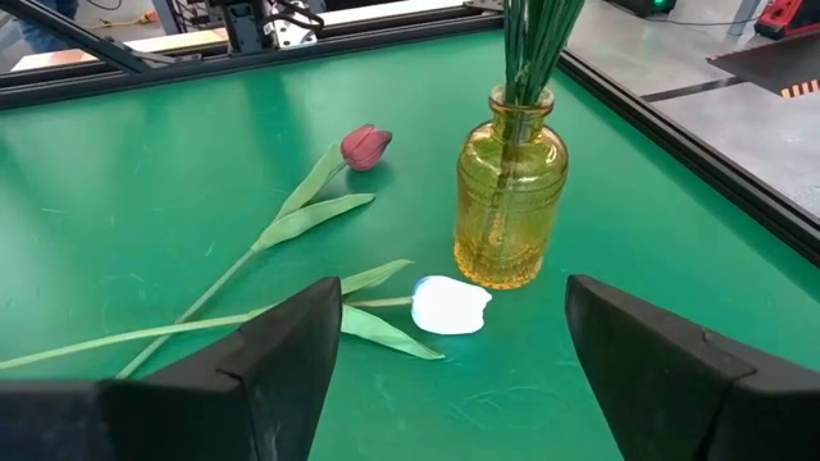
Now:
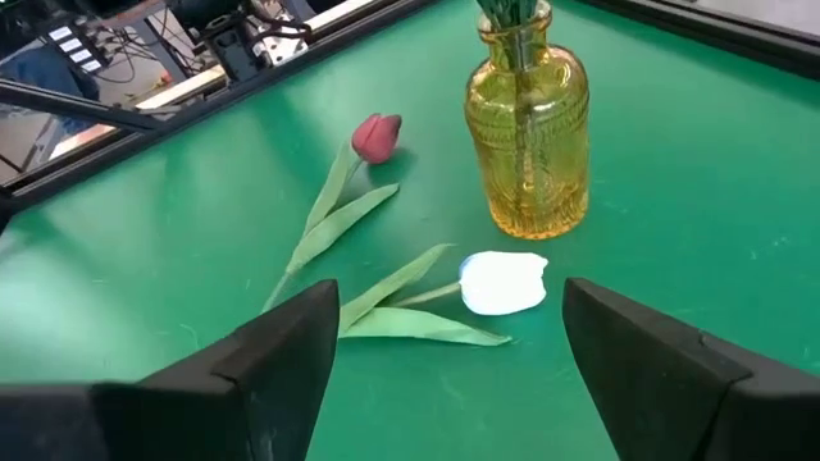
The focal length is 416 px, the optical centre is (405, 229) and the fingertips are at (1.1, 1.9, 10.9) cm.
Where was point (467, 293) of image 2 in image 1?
[416, 308]
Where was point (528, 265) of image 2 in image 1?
[474, 297]
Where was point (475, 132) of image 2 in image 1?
[461, 180]
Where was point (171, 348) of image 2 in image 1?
[116, 297]
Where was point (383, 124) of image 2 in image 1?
[374, 137]
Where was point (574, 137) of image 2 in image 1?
[544, 211]
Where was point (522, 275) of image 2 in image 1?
[467, 305]
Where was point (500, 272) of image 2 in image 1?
[450, 297]
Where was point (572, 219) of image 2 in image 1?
[525, 278]
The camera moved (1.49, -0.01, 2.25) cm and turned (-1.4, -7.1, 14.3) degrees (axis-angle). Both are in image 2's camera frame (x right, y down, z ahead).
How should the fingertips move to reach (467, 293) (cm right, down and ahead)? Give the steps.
Same point in image 1: (416, 308)
Lens distortion: small
Corrected for the turn = (416, 308) rotated by (1.4, 7.1, -14.3) degrees = (486, 287)
Parallax in x = 486 - 467 = 19 px
Pixels from centre = 486 - 405 = 81 px
Depth = (focal length × move right - pixels from centre × move ahead) / parallax = (416 × 1.49 - 81 × 2.25) / 19 = (619.84 - 182.25) / 19 = 437.59 / 19 = 23.0 cm
Right of the camera = (x - centre x) × depth / focal length = (467 - 405) × 23.0 / 416 = 3.4 cm
Down from the camera = (y - centre y) × depth / focal length = (293 - 229) × 23.0 / 416 = 3.5 cm
Offset = (right, down, depth) - fingertips = (3.4, 3.5, 23.0) - (1.1, 1.9, 10.9) = (2.3, 1.6, 12.1) cm
Between the fingers? no
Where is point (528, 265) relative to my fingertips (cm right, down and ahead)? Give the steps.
Same point in image 1: (474, 297)
Lens distortion: small
Corrected for the turn = (474, 297) rotated by (1.4, 7.1, -14.3) degrees = (542, 262)
Parallax in x = 542 - 528 = 14 px
Pixels from centre = 542 - 405 = 137 px
Depth = (focal length × move right - pixels from centre × move ahead) / parallax = (416 × 1.49 - 137 × 2.25) / 14 = (619.84 - 308.25) / 14 = 311.59 / 14 = 22.3 cm
Right of the camera = (x - centre x) × depth / focal length = (528 - 405) × 22.3 / 416 = 6.6 cm
Down from the camera = (y - centre y) × depth / focal length = (265 - 229) × 22.3 / 416 = 1.9 cm
Offset = (right, down, depth) - fingertips = (6.6, 1.9, 22.3) - (1.1, 1.9, 10.9) = (5.5, 0.0, 11.4) cm
Between the fingers? no
